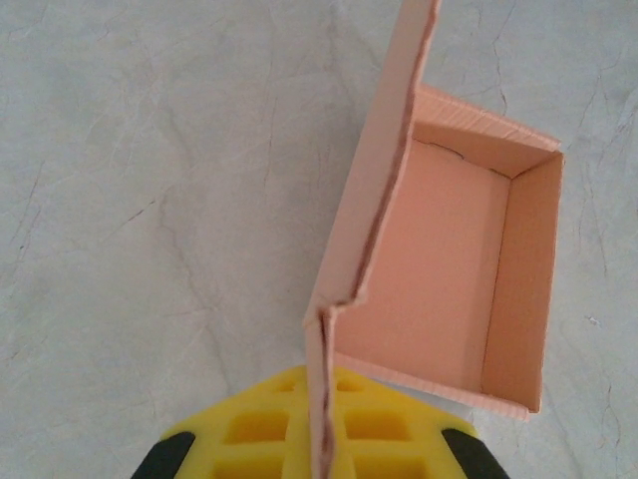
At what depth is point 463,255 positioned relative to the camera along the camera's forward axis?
230 mm

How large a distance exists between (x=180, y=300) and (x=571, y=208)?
0.255 m

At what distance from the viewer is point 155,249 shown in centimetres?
21.7

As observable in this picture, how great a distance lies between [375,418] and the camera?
7.0 centimetres

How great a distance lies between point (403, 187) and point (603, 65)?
0.668 ft

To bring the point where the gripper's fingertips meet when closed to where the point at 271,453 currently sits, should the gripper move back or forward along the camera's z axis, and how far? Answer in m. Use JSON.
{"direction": "back", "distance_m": 0.035}

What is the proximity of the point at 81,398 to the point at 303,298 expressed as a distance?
123 millimetres

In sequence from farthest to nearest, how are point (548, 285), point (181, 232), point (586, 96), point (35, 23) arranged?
1. point (586, 96)
2. point (35, 23)
3. point (181, 232)
4. point (548, 285)

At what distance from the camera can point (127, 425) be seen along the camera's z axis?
194 millimetres

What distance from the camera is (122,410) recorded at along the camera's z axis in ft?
0.641

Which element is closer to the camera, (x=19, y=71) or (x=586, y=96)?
(x=19, y=71)

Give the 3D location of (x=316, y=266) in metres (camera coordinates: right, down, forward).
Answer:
(0.002, 0.015, 0.227)

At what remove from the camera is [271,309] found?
21.7 cm

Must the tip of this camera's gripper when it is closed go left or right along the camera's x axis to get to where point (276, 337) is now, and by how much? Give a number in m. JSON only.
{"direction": "left", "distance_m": 0.021}

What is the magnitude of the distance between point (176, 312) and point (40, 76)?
167 millimetres

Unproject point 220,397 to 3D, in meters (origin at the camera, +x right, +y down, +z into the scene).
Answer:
(-0.048, 0.082, 0.203)

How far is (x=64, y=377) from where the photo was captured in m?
0.195

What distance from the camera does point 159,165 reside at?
229mm

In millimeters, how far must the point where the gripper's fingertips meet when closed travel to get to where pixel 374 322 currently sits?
123

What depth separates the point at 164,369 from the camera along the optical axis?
0.203m

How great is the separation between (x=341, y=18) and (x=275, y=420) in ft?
0.913

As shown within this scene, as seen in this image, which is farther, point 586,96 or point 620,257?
point 586,96

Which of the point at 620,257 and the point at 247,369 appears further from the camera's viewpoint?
the point at 620,257

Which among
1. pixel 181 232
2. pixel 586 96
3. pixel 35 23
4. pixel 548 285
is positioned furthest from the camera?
pixel 586 96

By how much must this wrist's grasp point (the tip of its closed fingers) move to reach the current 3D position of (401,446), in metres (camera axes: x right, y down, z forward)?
(0.012, -0.004, -0.034)

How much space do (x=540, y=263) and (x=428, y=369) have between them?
3.25 inches

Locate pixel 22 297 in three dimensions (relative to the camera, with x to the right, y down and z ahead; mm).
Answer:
(-152, 30, 202)
